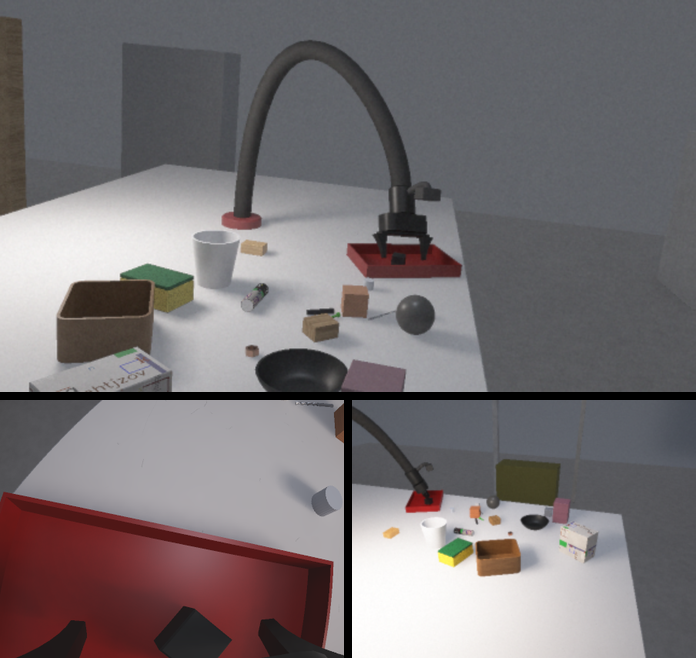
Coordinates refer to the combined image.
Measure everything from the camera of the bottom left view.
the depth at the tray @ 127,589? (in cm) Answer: 12.9 cm
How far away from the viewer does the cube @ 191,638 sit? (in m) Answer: 0.105 m
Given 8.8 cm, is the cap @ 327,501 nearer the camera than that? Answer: no
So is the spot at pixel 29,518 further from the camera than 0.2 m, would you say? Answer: no
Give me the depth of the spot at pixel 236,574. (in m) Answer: 0.141 m
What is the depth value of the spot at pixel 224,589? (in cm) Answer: 13.8 cm
